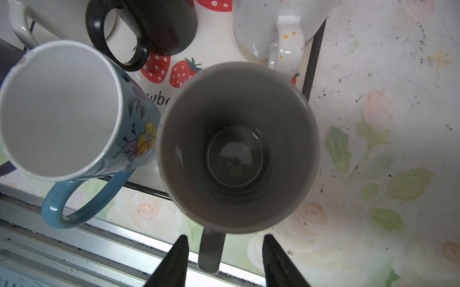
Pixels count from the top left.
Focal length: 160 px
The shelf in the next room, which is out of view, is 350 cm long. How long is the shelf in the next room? The shelf in the next room is 350 cm long.
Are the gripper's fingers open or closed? Open, with a gap between them
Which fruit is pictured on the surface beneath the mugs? Strawberry
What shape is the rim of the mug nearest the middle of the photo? Round
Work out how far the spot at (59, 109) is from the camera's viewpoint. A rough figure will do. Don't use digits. Twelve centimetres.
